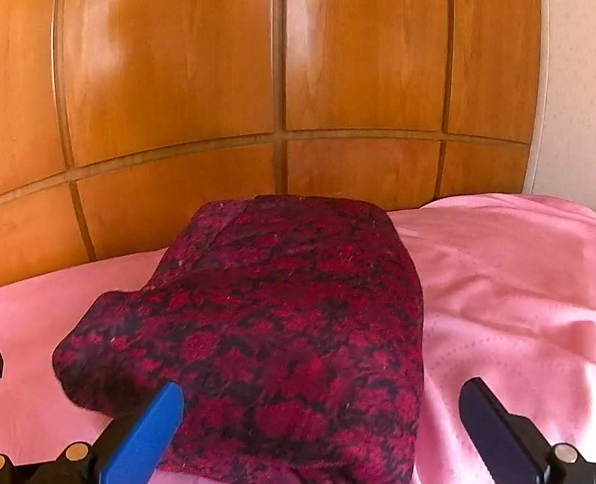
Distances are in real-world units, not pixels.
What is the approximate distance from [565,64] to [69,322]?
4.589 ft

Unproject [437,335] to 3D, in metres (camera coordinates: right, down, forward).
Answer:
(0.144, 0.094, 0.320)

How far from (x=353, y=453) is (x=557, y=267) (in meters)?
0.511

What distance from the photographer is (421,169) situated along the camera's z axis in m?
0.820

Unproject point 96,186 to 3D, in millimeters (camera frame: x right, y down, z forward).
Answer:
(-385, -119, 561)

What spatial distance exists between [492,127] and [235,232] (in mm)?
910

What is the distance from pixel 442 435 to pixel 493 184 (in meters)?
0.940

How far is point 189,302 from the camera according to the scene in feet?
0.574

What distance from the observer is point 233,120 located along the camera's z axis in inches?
24.28

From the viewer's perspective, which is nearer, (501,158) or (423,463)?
(423,463)

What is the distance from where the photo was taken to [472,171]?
0.881 m

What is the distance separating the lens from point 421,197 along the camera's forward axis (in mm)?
855

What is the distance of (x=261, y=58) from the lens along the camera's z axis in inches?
23.04

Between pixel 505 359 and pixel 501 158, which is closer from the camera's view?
pixel 505 359

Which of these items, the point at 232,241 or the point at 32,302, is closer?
the point at 232,241

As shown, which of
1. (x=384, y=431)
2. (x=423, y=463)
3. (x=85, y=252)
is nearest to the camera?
(x=384, y=431)

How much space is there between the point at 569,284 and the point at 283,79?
62.5cm

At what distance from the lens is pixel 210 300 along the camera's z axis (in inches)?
7.00

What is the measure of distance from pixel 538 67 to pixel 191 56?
104.9 cm

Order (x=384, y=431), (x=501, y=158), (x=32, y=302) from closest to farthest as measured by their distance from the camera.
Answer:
(x=384, y=431) < (x=32, y=302) < (x=501, y=158)

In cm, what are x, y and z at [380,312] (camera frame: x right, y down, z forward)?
(4.6, 3.9, 18.4)

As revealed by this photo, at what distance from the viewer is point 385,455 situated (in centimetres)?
13.4

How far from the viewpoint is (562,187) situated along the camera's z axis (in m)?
0.847
